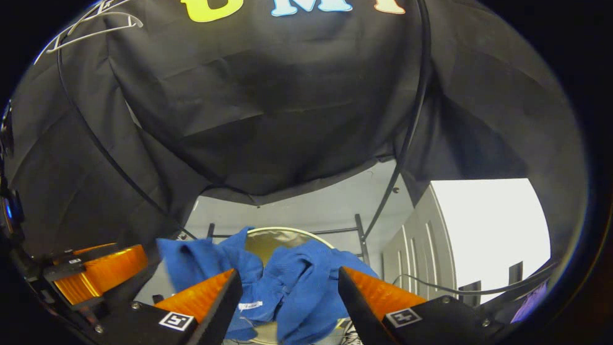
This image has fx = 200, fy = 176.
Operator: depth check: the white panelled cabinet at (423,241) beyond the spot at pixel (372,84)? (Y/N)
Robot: N.
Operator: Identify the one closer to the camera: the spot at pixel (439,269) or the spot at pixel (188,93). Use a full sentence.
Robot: Of the spot at pixel (439,269) and the spot at pixel (188,93), nearest the camera position is the spot at pixel (439,269).
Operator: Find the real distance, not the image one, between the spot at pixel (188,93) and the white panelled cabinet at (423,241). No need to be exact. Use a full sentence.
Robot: Measured point to point, the spot at pixel (188,93) and the white panelled cabinet at (423,241) are 108 cm apart.
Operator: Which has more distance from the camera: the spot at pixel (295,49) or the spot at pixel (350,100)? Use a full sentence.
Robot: Checking the spot at pixel (350,100) against the spot at pixel (295,49), the farther from the camera turns out to be the spot at pixel (350,100).
